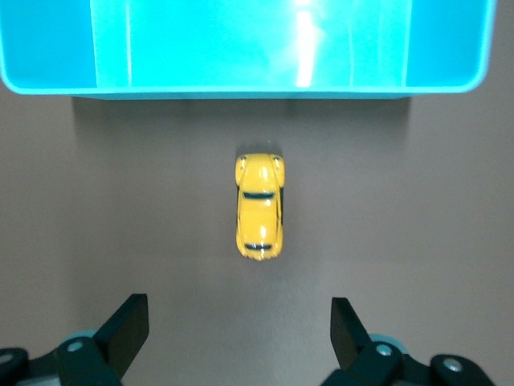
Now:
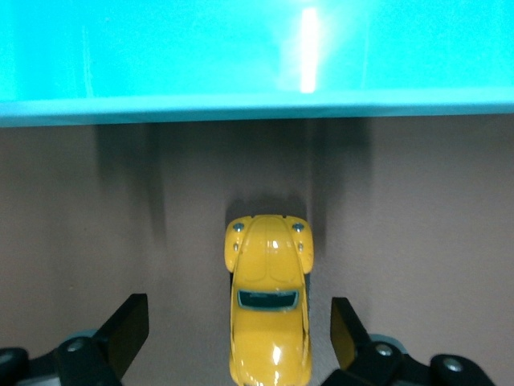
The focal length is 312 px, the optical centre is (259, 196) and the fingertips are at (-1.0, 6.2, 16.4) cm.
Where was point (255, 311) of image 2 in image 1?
[252, 200]
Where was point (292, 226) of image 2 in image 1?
[273, 158]
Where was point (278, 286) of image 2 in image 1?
[264, 189]
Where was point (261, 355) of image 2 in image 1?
[254, 224]
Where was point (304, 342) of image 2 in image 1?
[278, 221]
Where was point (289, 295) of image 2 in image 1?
[270, 194]
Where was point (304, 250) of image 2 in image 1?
[280, 172]
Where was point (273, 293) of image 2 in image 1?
[262, 193]
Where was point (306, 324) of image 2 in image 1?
[279, 213]
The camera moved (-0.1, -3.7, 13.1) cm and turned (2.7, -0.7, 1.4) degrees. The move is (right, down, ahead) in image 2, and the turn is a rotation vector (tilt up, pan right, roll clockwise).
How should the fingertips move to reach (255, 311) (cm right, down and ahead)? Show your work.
Match in image 1: (252, 200)
Lens distortion: small
With the camera's turn undone = (252, 200) rotated by (-2.7, 0.7, -1.4) degrees = (256, 215)
Disparity in y = 215 - 311 = -96 px
Pixels from centre = 215 - 196 = 19 px
Depth = (focal length × move down - pixels from centre × move ahead) / disparity = (312 × (-3.7) - 19 × 13.1) / (-96) = (-1154.4 - 248.9) / (-96) = -1403.3 / (-96) = 14.6 cm
Right of the camera = (x - centre x) × depth / focal length = (255 - 259) × 14.6 / 312 = -0.2 cm
Down from the camera = (y - centre y) × depth / focal length = (311 - 196) × 14.6 / 312 = 5.4 cm
From the fingertips = (right, down, depth) - fingertips = (-0.2, 5.4, 14.6) - (-1.0, 6.2, 16.4) = (0.8, -0.8, -1.8) cm
Between the fingers? yes
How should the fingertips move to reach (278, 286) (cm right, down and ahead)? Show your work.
Match in image 1: (264, 189)
Lens distortion: small
With the camera's turn undone = (264, 189) rotated by (-2.7, 0.7, -1.4) degrees = (268, 204)
Disparity in y = 204 - 286 = -82 px
Pixels from centre = 204 - 196 = 8 px
Depth = (focal length × move down - pixels from centre × move ahead) / disparity = (312 × (-3.7) - 8 × 13.1) / (-82) = (-1154.4 - 104.8) / (-82) = -1259.2 / (-82) = 15.4 cm
Right of the camera = (x - centre x) × depth / focal length = (278 - 259) × 15.4 / 312 = 0.9 cm
Down from the camera = (y - centre y) × depth / focal length = (286 - 196) × 15.4 / 312 = 4.4 cm
From the fingertips = (right, down, depth) - fingertips = (0.9, 4.4, 15.4) - (-1.0, 6.2, 16.4) = (1.9, -1.8, -1.0) cm
Between the fingers? no
